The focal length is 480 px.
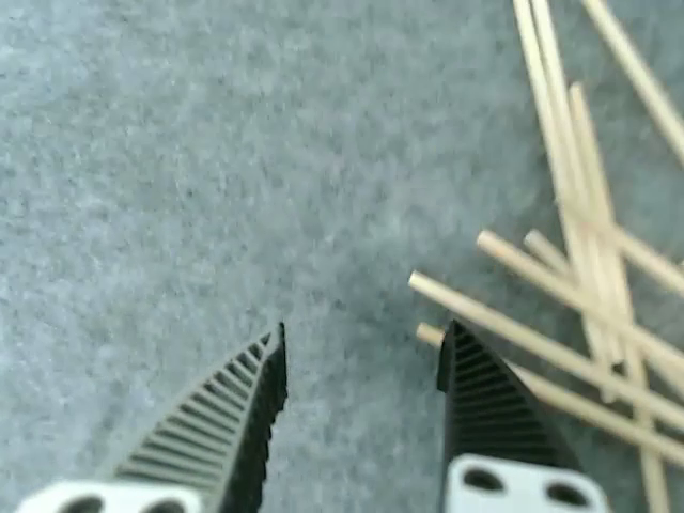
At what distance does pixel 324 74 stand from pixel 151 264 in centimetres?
10.3

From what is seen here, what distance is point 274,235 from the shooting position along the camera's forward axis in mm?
189

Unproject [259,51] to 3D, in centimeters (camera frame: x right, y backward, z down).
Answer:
(-3.4, -20.1, -8.6)

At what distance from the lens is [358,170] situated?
7.51 inches

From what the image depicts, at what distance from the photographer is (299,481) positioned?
176 mm

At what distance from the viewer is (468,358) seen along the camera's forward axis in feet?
0.359

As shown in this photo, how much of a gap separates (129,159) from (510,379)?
0.550ft

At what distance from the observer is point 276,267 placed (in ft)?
0.614

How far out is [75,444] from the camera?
0.182 meters

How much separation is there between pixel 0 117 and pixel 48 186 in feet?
0.121

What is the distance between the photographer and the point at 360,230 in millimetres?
187

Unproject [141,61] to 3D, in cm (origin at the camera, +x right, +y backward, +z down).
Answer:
(-8.3, -20.2, -8.3)

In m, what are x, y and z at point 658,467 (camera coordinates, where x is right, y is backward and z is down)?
(0.110, -0.166, 0.072)

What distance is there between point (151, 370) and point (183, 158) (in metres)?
0.084

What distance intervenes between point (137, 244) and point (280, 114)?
77 millimetres

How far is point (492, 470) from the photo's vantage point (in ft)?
0.246

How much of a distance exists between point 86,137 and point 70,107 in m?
0.015

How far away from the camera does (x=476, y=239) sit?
0.183 metres
